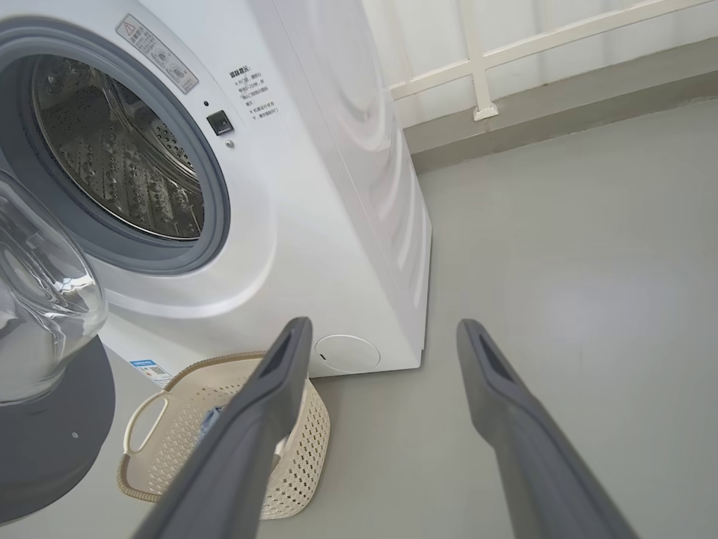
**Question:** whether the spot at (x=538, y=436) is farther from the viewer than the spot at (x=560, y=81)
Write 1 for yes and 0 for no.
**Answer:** 0

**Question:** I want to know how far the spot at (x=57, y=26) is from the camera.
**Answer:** 0.355m

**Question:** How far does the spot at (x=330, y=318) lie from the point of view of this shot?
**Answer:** 0.544m

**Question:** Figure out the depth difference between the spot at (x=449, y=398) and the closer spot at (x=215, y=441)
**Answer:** 0.482m

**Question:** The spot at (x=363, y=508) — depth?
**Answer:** 0.484m

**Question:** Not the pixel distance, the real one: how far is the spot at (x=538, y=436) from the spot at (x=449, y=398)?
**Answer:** 0.514m

